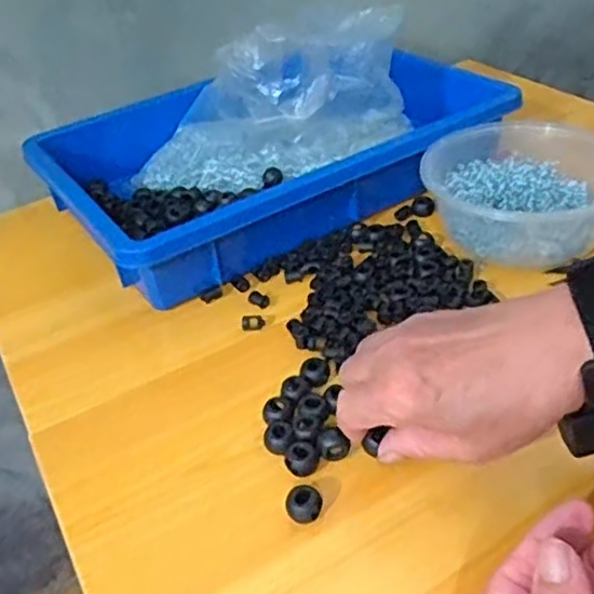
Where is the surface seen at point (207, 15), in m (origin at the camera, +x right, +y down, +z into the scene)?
(-0.082, -0.258, 0.637)

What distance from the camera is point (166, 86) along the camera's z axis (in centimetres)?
65.8

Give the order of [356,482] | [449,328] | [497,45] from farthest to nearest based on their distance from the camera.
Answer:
1. [497,45]
2. [356,482]
3. [449,328]

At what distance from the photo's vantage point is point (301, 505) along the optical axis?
0.344m

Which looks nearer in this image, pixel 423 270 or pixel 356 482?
pixel 356 482

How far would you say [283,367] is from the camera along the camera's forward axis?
17.12 inches

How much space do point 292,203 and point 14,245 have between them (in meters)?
0.236

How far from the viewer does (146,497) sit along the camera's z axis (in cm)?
37.1

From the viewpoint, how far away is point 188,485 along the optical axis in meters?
0.374

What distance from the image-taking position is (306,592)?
1.064ft

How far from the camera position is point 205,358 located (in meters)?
0.457

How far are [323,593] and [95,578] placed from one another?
0.351 ft

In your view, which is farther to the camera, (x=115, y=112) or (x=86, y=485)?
(x=115, y=112)

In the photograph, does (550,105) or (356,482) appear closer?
(356,482)

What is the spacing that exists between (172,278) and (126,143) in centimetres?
21.1

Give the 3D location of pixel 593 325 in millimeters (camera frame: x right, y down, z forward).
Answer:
(121, 12, 288)

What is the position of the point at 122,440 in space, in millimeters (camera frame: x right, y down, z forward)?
(-100, 82, 409)

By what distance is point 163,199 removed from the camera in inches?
23.32

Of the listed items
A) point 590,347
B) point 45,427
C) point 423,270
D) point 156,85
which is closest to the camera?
point 590,347

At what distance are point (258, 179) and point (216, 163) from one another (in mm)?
39

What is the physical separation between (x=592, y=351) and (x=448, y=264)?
20.7 centimetres

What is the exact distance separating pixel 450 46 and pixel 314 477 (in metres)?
0.711

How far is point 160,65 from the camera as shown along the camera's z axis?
64.7cm
